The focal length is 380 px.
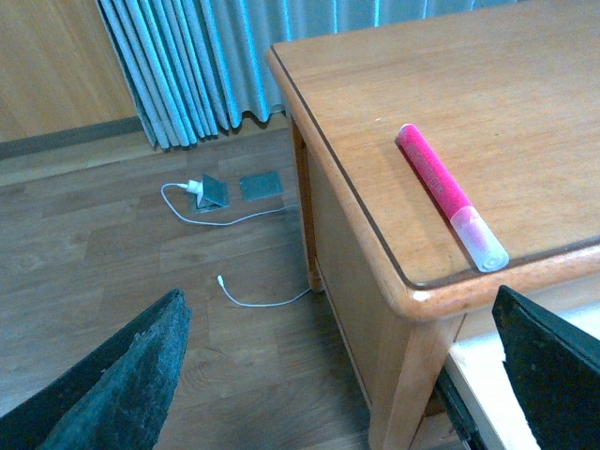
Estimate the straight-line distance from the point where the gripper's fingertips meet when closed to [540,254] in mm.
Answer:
157

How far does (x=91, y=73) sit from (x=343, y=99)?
1.114 m

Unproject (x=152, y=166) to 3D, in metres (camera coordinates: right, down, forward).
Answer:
(-0.478, -0.208, 1.212)

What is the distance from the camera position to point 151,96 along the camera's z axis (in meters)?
1.116

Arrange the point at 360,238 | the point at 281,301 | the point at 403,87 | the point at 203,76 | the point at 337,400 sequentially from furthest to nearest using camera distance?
the point at 203,76
the point at 281,301
the point at 337,400
the point at 403,87
the point at 360,238

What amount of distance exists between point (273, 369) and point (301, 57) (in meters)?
0.545

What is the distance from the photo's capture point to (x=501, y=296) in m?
0.098

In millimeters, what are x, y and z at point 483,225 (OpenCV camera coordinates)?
(98, -3, 200)

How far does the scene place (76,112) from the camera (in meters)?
1.220

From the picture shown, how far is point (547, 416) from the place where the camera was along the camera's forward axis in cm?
8.0

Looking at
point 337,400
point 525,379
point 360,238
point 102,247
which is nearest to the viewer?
point 525,379

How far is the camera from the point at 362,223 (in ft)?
0.773

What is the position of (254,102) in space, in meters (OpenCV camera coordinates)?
(-0.152, -0.429, 1.256)

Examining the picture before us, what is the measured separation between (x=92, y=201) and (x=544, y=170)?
3.822 ft

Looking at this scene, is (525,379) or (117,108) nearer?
(525,379)

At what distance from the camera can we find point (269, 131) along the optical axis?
1308 millimetres

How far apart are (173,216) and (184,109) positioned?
0.366m

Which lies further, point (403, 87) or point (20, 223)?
point (20, 223)

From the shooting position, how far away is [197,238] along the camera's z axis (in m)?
0.974

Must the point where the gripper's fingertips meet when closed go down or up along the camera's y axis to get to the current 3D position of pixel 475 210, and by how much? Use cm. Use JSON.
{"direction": "up", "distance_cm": 3.2}

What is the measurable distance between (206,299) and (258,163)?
503 mm

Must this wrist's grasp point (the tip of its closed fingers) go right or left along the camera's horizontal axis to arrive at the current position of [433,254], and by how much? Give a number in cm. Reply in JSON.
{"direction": "right", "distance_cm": 6.5}

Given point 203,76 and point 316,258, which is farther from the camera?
point 203,76

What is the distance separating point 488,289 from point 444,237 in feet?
0.120

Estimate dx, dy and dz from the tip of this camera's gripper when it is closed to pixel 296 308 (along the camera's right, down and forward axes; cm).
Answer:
(-1.5, 14.7, 70.0)

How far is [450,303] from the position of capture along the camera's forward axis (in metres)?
0.192

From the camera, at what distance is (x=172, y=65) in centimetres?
108.8
